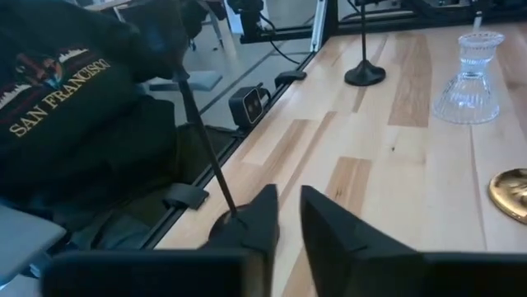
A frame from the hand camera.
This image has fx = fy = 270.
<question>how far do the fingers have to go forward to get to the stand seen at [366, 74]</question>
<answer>37.3cm along the approach axis.</answer>
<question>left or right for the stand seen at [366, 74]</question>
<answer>Easy: right.</answer>
